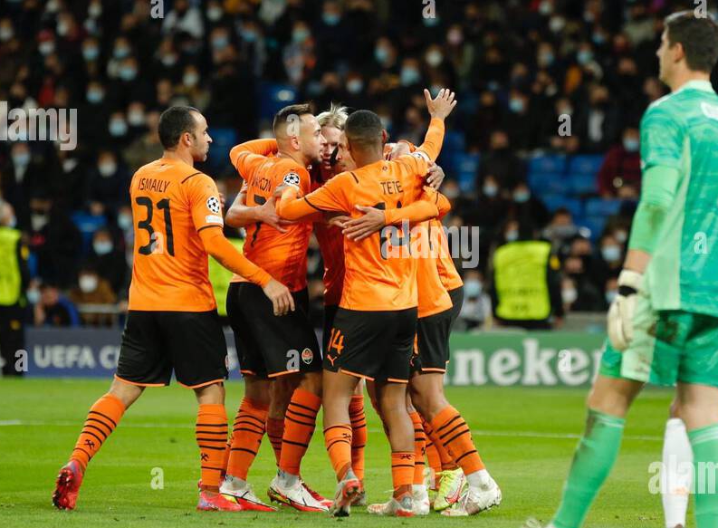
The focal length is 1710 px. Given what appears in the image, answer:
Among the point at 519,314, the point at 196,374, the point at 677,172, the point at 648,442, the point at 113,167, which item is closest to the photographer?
the point at 677,172

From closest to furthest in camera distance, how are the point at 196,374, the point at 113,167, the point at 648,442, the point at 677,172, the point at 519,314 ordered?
the point at 677,172, the point at 196,374, the point at 648,442, the point at 519,314, the point at 113,167

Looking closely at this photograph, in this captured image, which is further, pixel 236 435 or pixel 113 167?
pixel 113 167

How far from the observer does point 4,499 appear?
10967mm

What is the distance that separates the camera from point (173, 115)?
10522mm

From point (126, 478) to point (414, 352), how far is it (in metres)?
2.85

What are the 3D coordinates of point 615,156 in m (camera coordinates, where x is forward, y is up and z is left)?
(26.46, 1.67, -3.97)

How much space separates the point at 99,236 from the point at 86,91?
4672 millimetres

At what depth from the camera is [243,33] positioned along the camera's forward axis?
3015 centimetres

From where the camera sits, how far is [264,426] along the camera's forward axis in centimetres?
1085

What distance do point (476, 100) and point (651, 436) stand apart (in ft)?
46.6

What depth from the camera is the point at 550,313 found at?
23.6 meters

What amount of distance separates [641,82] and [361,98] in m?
4.73

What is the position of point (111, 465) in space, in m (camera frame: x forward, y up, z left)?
(13.27, -1.55, 1.90)

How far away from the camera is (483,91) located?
29.0 metres

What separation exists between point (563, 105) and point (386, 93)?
290cm

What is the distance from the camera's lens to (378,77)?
28.6m

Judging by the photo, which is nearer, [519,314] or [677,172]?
[677,172]

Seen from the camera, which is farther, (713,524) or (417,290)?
(417,290)

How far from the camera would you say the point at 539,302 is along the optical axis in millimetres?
23475

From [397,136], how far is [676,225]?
20.5 metres

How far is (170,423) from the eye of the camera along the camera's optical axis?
694 inches

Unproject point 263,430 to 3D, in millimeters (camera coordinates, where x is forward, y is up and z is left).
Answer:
(10826, -1050, 599)
